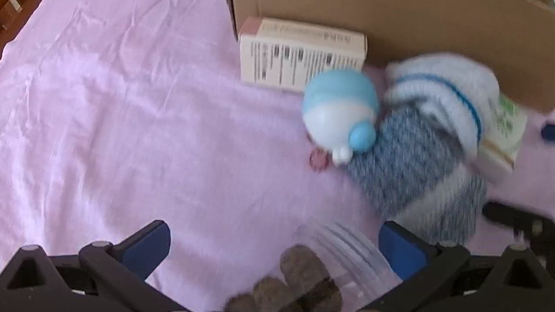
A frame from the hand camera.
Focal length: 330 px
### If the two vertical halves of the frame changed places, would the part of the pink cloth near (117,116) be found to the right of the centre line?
yes

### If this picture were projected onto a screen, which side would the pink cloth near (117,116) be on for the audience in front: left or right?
left

